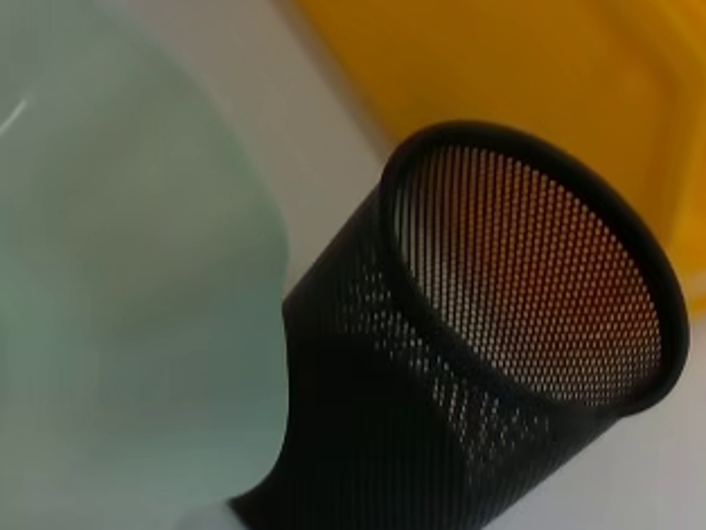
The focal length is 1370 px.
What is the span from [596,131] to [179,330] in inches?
5.63

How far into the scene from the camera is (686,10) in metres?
0.525

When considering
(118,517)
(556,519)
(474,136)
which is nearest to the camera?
(118,517)

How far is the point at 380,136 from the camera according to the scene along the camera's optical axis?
49.1 centimetres

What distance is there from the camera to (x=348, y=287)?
32.4 centimetres

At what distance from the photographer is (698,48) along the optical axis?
1.260 feet

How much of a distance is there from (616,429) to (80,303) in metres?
0.187

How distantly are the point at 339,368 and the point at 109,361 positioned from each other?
0.233 ft

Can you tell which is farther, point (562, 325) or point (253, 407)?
point (562, 325)

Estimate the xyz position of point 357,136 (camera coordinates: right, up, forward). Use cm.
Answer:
(0.2, 4.5, 48.6)

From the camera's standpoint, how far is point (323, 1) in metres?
0.500

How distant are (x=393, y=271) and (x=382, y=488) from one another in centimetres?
6.2

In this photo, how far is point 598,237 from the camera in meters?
0.360

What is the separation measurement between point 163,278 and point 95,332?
25 mm

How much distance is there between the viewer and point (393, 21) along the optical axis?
47.3 centimetres

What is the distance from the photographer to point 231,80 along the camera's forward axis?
472 millimetres

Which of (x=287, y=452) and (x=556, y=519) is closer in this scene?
(x=287, y=452)

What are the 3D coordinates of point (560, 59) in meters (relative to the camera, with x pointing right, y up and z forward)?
(0.061, 0.062, 0.421)

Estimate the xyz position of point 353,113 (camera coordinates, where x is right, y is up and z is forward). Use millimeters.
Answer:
(0, 54, 492)

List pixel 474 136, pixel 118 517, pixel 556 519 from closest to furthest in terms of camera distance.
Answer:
pixel 118 517, pixel 474 136, pixel 556 519

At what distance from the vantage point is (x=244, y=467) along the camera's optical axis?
1.034 ft

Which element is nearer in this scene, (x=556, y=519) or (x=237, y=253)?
(x=237, y=253)

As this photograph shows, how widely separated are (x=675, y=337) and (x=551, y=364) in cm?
4.4
